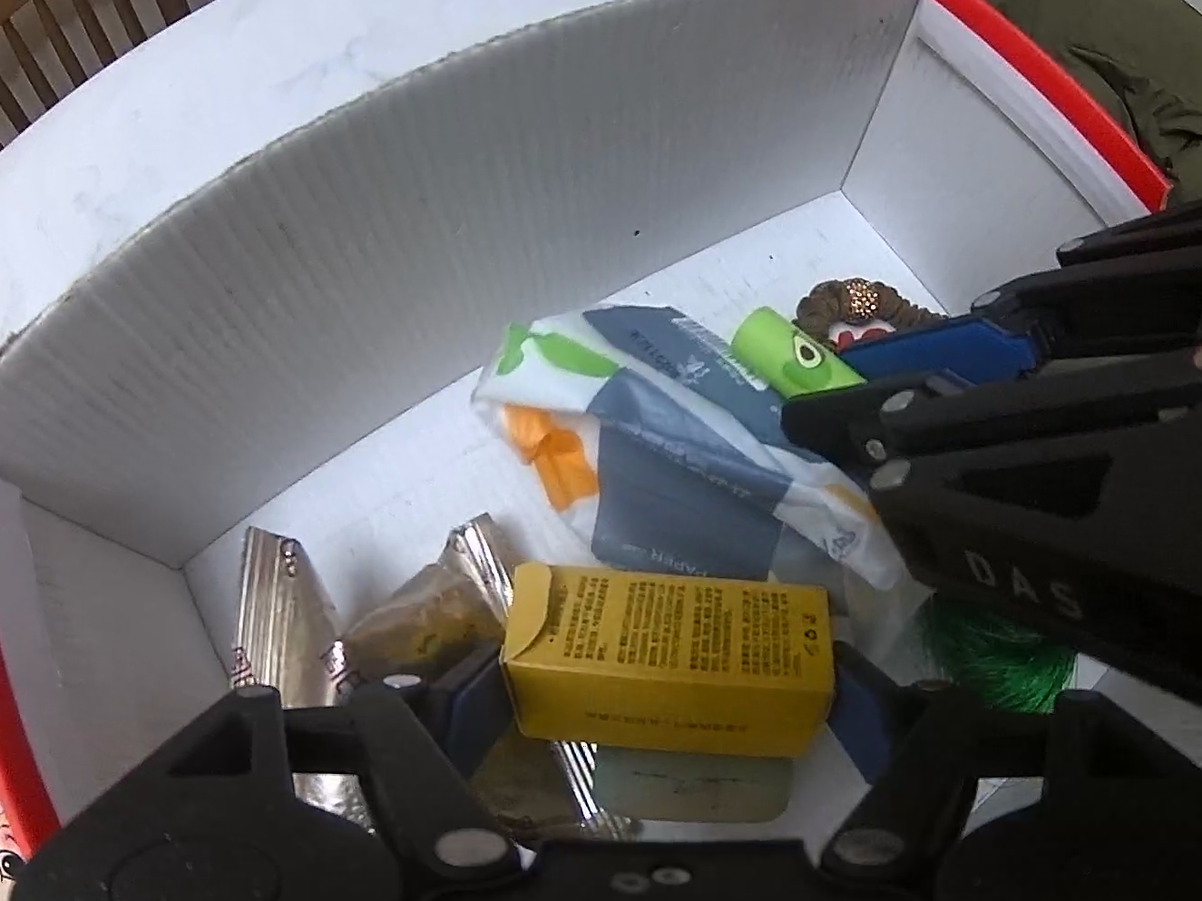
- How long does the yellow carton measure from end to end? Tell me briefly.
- That's around 2.7 in.
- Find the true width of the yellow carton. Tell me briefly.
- Maybe 1.6 in.
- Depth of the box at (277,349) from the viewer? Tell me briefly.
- About 5.4 in.
